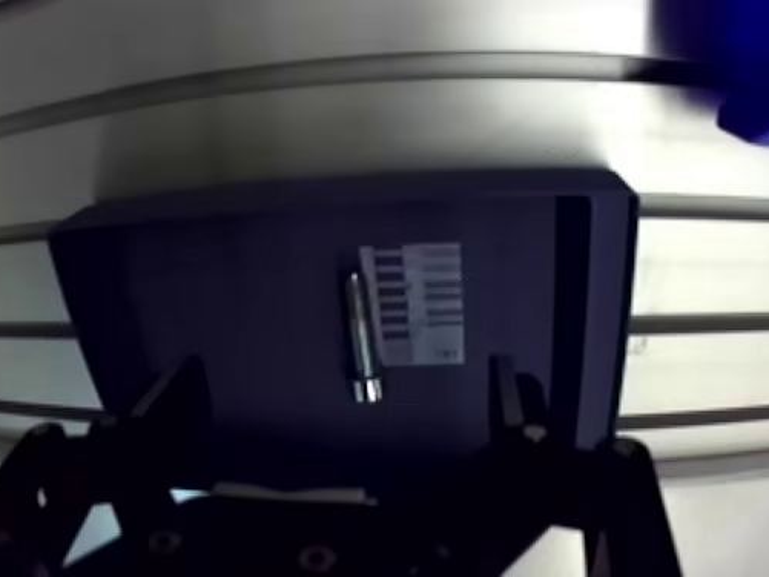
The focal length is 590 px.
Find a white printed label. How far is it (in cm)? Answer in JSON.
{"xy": [410, 270], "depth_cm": 21.2}
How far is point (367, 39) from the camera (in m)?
0.181
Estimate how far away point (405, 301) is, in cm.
21.8
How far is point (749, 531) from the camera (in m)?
0.271
